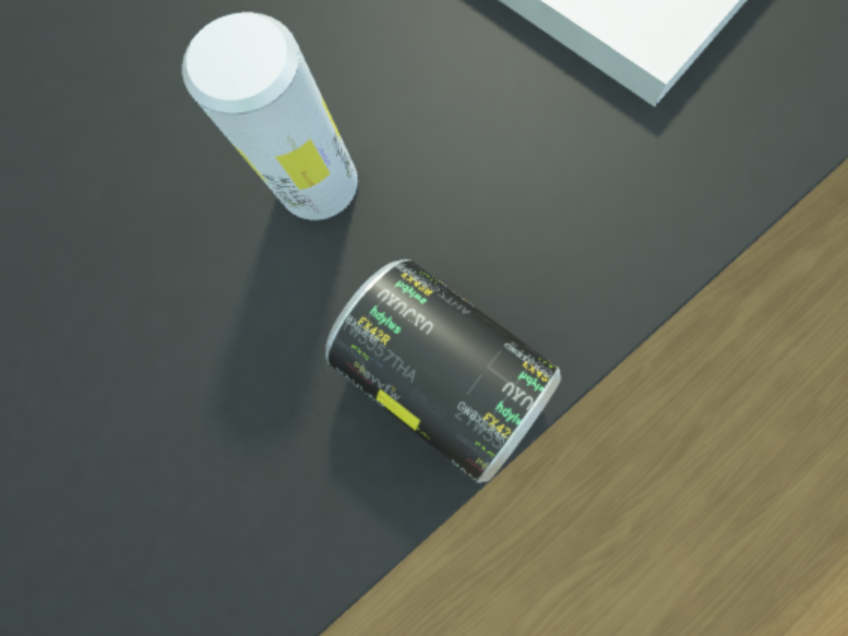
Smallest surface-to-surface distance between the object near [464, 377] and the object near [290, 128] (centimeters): 6.7
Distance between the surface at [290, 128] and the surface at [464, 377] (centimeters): 14.7
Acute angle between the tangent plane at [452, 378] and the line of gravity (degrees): 84
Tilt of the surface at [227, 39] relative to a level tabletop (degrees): 0
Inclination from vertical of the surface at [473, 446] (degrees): 51
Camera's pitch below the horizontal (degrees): 77
